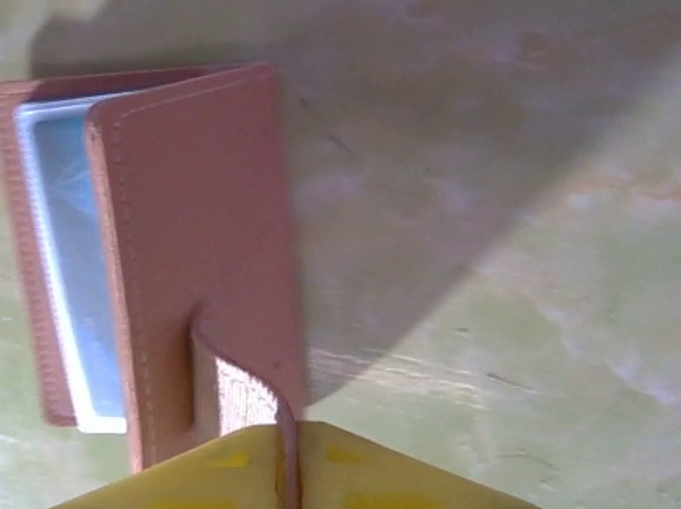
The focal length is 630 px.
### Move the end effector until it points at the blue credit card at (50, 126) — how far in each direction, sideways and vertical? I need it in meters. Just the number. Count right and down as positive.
[-0.058, -0.025]

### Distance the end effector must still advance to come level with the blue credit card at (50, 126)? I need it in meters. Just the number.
0.082

